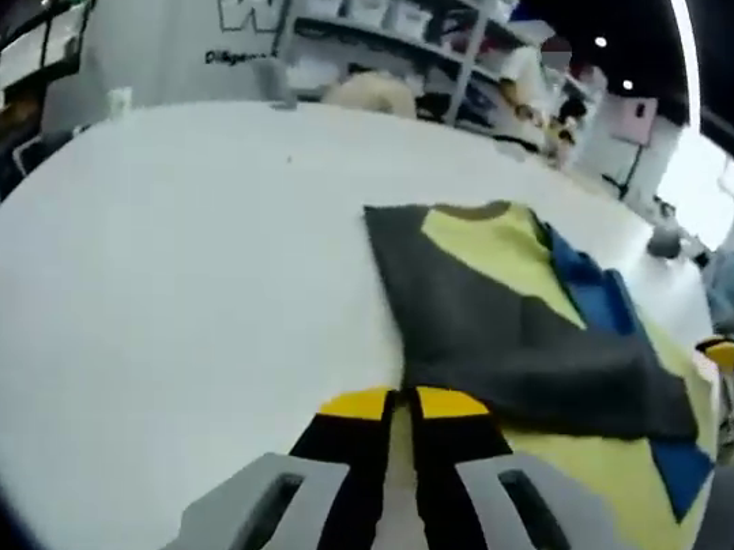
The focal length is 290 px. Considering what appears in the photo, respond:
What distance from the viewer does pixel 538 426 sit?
0.126 m

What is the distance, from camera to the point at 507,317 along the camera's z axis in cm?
18.0

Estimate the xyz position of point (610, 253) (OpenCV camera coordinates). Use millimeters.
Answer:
(325, -24, 285)

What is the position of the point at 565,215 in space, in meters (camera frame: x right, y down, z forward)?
(0.314, -0.092, 0.373)

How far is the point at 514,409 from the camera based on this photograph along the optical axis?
12.9 cm

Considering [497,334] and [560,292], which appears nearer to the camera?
[497,334]

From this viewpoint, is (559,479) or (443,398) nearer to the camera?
(559,479)

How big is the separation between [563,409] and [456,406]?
0.089m

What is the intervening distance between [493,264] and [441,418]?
0.603 feet

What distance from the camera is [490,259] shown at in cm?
24.2

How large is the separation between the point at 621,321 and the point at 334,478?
0.270 metres

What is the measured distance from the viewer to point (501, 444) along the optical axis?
2.66 inches

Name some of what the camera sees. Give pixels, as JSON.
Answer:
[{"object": "white tabletop", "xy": [166, 287]}, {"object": "garment", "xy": [534, 328]}]

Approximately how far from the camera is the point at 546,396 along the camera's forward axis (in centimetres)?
12.8

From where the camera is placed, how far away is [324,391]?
0.149 meters

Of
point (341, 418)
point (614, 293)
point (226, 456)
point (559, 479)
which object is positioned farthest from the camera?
point (614, 293)

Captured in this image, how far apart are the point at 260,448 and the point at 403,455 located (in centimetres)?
7.0

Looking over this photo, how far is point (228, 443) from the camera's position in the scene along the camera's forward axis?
0.386ft
